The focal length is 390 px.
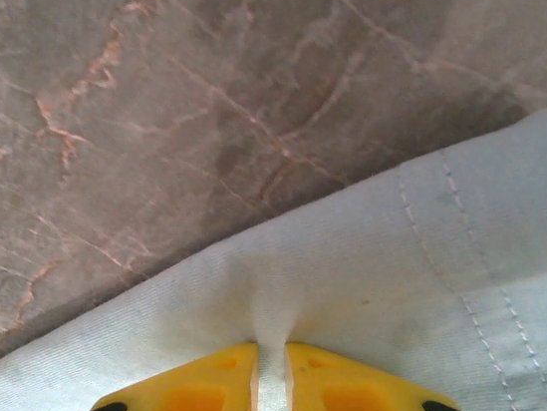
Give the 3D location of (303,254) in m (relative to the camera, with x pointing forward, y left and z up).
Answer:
(0.074, -0.006, -0.009)

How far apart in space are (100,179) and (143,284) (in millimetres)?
26

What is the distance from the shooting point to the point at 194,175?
0.237ft

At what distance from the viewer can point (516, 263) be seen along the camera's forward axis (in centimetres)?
6.7

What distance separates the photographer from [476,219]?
64 mm

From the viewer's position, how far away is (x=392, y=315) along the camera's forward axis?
0.255ft

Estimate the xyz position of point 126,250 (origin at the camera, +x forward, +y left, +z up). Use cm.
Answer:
(8.4, 3.2, -1.0)

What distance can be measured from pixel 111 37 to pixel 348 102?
0.128 feet

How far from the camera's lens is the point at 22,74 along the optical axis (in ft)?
0.220

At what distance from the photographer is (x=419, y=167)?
0.212ft

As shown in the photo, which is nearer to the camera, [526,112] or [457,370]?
[526,112]

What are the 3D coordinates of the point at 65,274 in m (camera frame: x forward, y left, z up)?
(0.090, 0.049, -0.016)

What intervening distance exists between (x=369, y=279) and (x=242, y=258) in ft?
0.082

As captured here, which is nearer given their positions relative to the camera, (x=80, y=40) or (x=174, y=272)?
(x=80, y=40)

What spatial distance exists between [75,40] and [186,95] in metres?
0.020

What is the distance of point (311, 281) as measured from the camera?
0.076 m

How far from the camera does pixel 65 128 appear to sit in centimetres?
7.1

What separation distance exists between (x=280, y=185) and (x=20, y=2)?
0.051 meters

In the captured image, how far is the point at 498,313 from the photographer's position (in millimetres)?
73

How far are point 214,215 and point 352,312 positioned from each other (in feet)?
0.111
